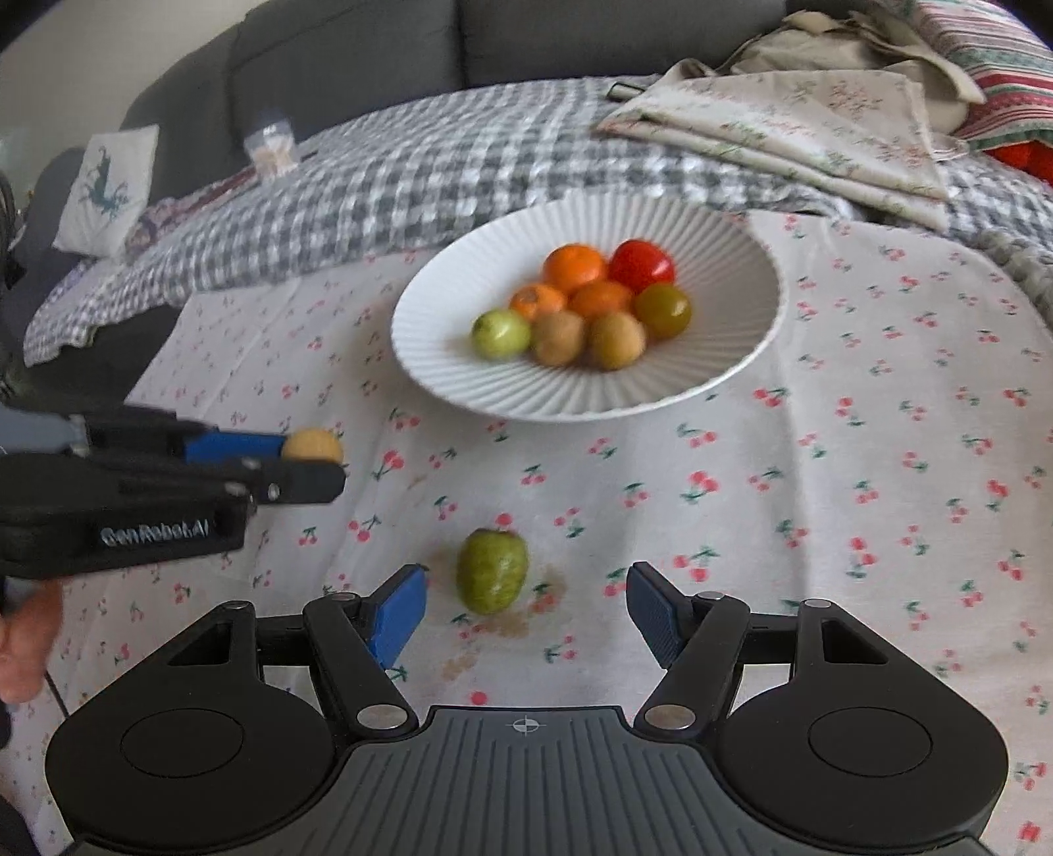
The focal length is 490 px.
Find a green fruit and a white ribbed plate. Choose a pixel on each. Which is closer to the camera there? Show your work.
Green fruit: pixel (495, 560), depth ≈ 18.1 cm
White ribbed plate: pixel (729, 278), depth ≈ 24.7 cm
Depths: 18.1 < 24.7
Closer to the camera: green fruit
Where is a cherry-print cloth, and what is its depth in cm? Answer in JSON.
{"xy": [875, 465], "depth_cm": 18.7}
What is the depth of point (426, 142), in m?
0.43
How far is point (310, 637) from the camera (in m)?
0.08
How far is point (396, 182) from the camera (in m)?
0.40
